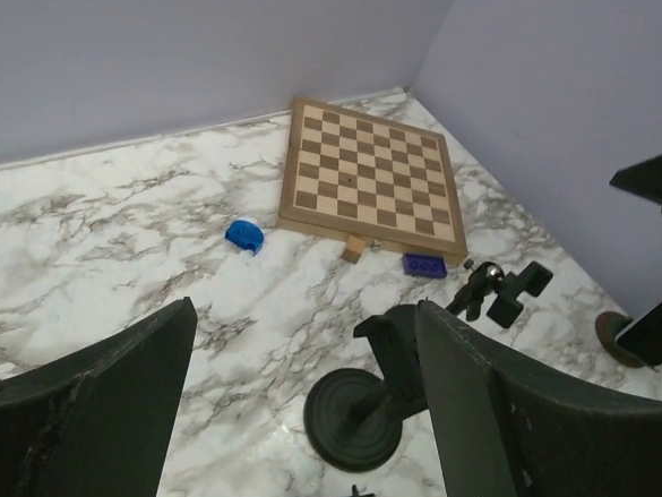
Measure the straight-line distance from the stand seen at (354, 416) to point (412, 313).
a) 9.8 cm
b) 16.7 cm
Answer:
b)
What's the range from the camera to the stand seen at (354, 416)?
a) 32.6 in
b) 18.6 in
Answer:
b)
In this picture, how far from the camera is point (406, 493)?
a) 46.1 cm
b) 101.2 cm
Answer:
a)
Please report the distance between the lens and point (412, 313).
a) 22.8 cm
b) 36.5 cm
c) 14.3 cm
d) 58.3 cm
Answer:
d)
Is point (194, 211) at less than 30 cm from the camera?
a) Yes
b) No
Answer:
b)
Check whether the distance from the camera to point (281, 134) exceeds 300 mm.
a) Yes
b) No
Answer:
a)
